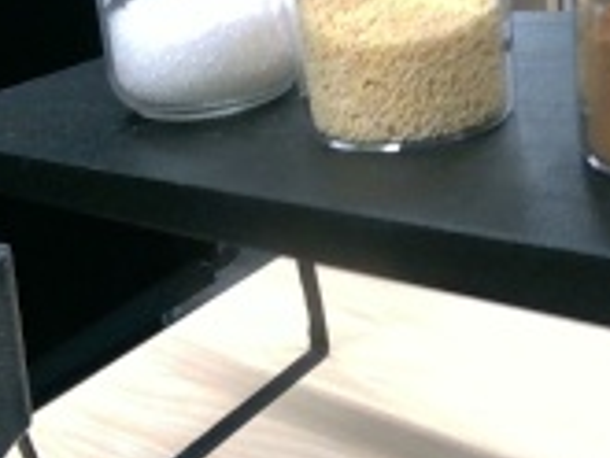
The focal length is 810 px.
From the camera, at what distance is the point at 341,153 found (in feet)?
0.69

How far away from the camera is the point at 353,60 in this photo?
0.20 m

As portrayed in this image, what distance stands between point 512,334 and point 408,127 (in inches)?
13.30

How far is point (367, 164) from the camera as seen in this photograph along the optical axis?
0.661 feet

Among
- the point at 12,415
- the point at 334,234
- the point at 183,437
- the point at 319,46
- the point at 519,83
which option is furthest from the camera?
the point at 183,437

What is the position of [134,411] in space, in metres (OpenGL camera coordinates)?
(-0.104, -0.112, -0.495)

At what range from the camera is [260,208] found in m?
0.19

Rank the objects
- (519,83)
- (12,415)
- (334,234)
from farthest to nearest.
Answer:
(519,83) > (334,234) > (12,415)

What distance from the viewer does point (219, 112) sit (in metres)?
0.26

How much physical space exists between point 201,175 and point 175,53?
0.05 metres

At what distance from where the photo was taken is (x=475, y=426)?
435mm

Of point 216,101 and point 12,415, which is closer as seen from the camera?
point 12,415

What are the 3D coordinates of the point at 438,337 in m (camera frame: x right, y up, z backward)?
(0.086, -0.070, -0.519)

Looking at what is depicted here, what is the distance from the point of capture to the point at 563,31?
0.976 ft

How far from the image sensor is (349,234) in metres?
0.18

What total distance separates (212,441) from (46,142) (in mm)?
241

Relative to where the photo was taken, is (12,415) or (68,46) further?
(68,46)

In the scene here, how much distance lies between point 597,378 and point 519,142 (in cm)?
30.1

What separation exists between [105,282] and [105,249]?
5.9cm

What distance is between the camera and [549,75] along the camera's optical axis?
0.25 meters

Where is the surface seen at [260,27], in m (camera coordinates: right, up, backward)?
(-0.014, 0.063, -0.250)

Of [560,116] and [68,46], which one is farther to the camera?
[68,46]
